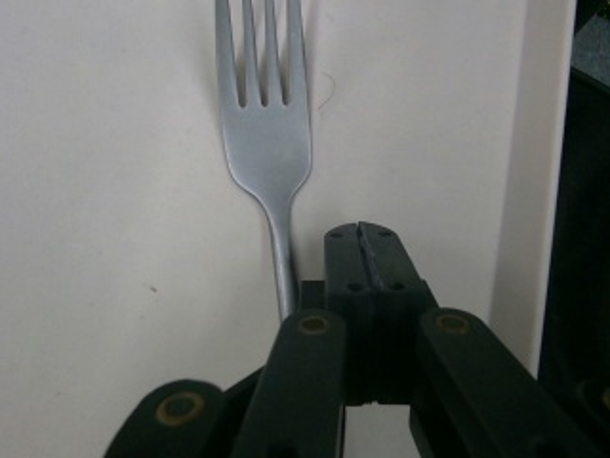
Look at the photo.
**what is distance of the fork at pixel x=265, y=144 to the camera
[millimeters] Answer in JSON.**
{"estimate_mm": 116}

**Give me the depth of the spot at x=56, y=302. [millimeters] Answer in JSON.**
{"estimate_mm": 105}

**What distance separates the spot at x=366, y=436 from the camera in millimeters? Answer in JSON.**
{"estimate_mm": 104}

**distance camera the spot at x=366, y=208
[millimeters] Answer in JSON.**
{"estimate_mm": 118}

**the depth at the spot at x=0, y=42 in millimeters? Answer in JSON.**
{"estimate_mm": 110}

